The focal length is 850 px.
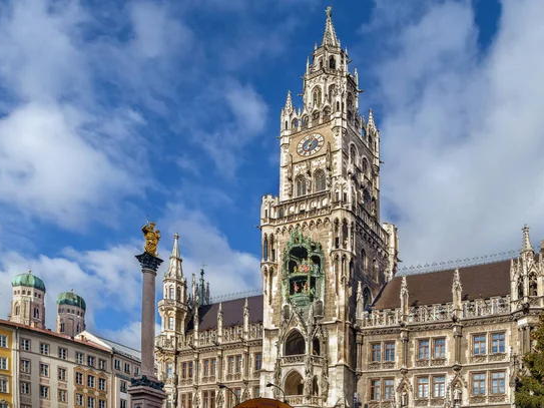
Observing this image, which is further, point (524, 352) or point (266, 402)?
point (524, 352)

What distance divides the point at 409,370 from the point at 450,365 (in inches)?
157

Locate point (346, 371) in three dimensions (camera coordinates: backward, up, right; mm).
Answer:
(-79154, -15519, 6875)

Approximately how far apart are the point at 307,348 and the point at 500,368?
682 inches

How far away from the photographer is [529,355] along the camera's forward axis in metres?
59.7

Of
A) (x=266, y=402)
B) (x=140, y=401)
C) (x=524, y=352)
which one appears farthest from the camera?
(x=524, y=352)

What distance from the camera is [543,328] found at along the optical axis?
59516 mm

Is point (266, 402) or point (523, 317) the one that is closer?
point (266, 402)

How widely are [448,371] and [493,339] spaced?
4.94m

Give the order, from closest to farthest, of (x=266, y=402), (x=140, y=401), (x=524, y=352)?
(x=266, y=402) < (x=140, y=401) < (x=524, y=352)

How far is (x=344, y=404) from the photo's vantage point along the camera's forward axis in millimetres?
77778

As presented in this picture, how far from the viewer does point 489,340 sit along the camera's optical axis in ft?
247

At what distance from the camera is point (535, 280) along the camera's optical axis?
74.0 metres

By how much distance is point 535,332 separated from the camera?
6033 cm

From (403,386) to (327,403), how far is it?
7.12 m

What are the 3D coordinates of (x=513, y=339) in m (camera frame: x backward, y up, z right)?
(-74.02, -11.72, 20.93)

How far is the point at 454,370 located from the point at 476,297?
7246 mm

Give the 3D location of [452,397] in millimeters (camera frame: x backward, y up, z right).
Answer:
(-75004, -16986, 15840)

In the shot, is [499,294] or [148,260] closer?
[148,260]

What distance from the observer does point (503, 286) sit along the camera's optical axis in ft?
257

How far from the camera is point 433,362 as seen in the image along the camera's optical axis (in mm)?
77436

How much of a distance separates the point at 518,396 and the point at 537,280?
56.9ft

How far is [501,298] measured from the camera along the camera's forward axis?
76023mm
